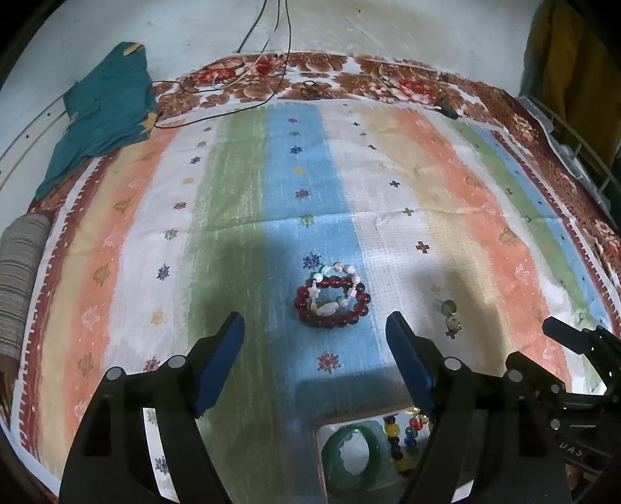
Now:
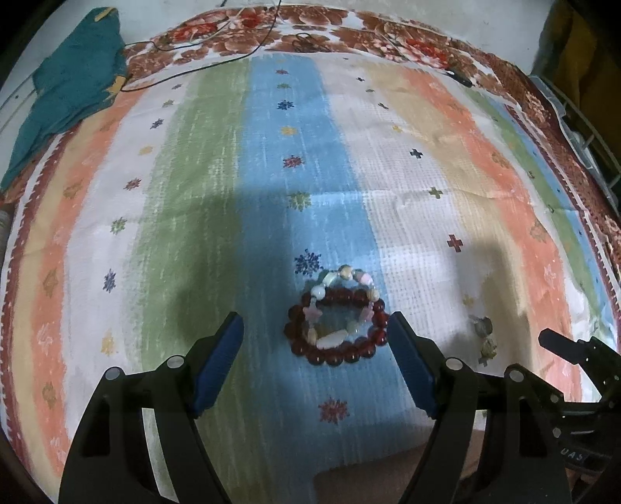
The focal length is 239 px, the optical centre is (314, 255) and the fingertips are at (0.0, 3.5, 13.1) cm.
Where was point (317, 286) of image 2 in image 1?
[317, 274]
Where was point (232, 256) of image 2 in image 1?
[260, 257]
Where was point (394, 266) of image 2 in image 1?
[372, 263]
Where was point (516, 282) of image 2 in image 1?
[482, 277]
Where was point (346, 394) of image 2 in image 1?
[338, 349]
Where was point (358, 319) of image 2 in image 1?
[346, 296]
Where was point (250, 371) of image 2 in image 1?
[269, 332]
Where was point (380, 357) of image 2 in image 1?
[362, 324]
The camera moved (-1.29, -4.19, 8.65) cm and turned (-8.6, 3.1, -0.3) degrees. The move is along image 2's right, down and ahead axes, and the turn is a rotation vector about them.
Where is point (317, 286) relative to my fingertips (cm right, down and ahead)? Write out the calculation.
In image 1: (317, 274)
Lens distortion: small
Corrected for the turn = (317, 274) rotated by (8.6, -3.1, 0.3) degrees = (304, 238)
Disparity in y = 238 - 286 = -48 px
Pixels from centre = 238 - 255 = -17 px
Depth = (focal length × move down - pixels from centre × move ahead) / disparity = (239 × (-4.19) - (-17) × 8.65) / (-48) = (-1001.41 - (-147.05)) / (-48) = -854.36 / (-48) = 17.8 cm
Right of the camera = (x - centre x) × depth / focal length = (317 - 314) × 17.8 / 239 = 0.2 cm
Down from the camera = (y - centre y) × depth / focal length = (286 - 255) × 17.8 / 239 = 2.3 cm
From the fingertips = (right, down, depth) - fingertips = (0.2, 2.3, 17.8) - (0.0, 3.5, 13.1) = (0.2, -1.2, 4.7) cm
Between the fingers? no
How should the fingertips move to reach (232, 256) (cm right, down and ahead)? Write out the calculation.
In image 1: (260, 257)
Lens distortion: small
Corrected for the turn = (260, 257) rotated by (8.6, -3.1, 0.3) degrees = (246, 220)
Disparity in y = 220 - 256 = -36 px
Pixels from centre = 220 - 255 = -35 px
Depth = (focal length × move down - pixels from centre × move ahead) / disparity = (239 × (-4.19) - (-35) × 8.65) / (-36) = (-1001.41 - (-302.75)) / (-36) = -698.66 / (-36) = 19.4 cm
Right of the camera ≈ -7.0 cm
Down from the camera ≈ 0.1 cm
From the fingertips = (right, down, depth) - fingertips = (-7.0, 0.1, 19.4) - (0.0, 3.5, 13.1) = (-7.0, -3.4, 6.3) cm
Between the fingers? no
